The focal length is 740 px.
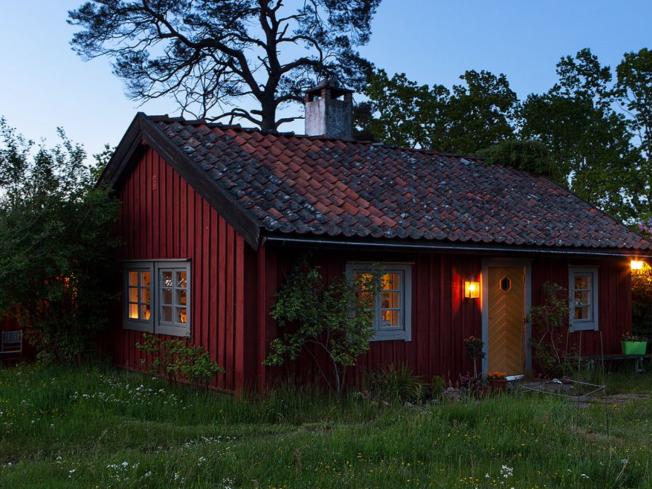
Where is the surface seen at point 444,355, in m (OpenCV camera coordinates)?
(1.96, 1.84, 12.10)

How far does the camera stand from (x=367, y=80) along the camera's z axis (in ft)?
85.8

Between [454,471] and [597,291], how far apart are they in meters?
9.22

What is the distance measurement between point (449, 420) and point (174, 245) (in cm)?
582

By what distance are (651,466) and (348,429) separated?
10.1ft

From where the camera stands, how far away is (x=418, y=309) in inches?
466

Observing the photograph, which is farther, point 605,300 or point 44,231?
point 605,300

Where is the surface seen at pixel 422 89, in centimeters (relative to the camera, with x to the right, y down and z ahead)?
(403, -648, 3068)

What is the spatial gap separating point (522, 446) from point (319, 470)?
206cm

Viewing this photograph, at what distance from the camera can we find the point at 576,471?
604 centimetres

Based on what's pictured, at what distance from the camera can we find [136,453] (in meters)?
7.05

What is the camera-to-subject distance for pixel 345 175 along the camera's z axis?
1292 centimetres

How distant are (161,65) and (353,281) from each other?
15535mm

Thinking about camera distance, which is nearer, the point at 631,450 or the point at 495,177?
the point at 631,450

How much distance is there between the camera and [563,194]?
51.9 feet

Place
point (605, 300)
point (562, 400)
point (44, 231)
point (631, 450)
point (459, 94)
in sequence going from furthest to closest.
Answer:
point (459, 94) > point (605, 300) > point (44, 231) > point (562, 400) > point (631, 450)

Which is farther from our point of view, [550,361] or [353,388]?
[550,361]

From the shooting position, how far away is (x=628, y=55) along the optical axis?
31.5 metres

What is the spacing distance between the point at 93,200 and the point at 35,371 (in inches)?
124

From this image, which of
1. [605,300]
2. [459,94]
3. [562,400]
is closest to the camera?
[562,400]

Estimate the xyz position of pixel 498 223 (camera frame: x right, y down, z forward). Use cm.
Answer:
(301, -37, 1276)

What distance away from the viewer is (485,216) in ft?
42.5

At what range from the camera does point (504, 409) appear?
8.55m
